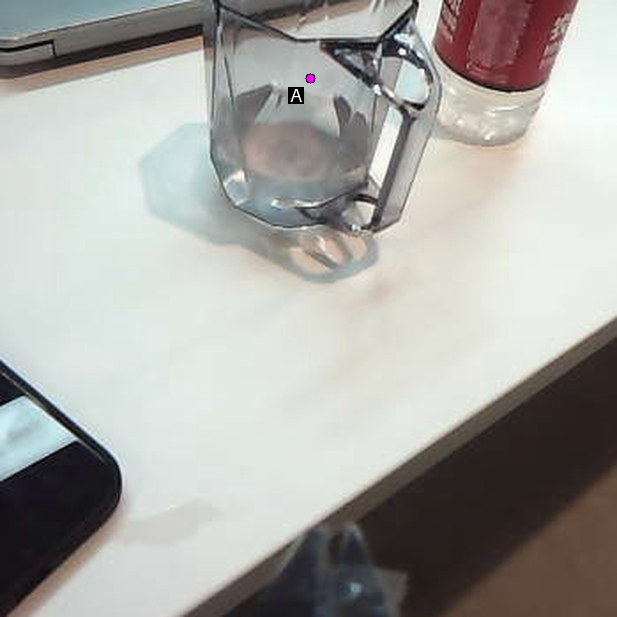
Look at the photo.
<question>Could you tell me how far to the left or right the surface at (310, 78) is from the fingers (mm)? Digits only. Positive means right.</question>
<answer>-29</answer>
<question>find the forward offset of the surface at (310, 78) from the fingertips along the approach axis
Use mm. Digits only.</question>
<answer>211</answer>
